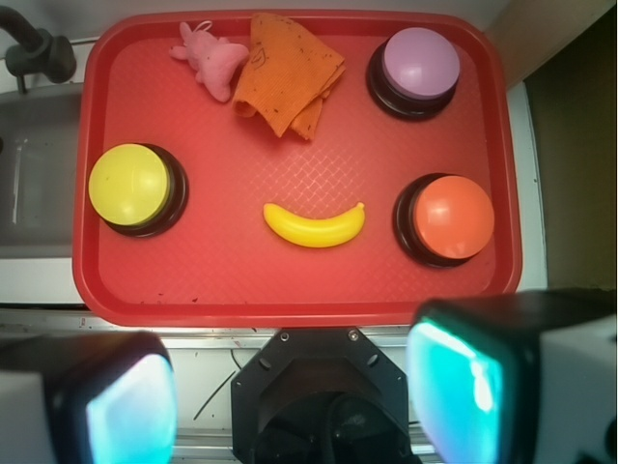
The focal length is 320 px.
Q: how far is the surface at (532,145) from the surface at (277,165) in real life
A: 26.1 centimetres
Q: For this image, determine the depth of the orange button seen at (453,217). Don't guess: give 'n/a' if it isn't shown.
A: 25.8 centimetres
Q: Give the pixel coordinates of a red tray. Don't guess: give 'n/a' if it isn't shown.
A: (290,304)
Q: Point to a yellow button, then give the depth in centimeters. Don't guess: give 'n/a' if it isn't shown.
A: (131,187), 26.2 centimetres
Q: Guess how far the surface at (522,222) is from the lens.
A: 30.4 centimetres
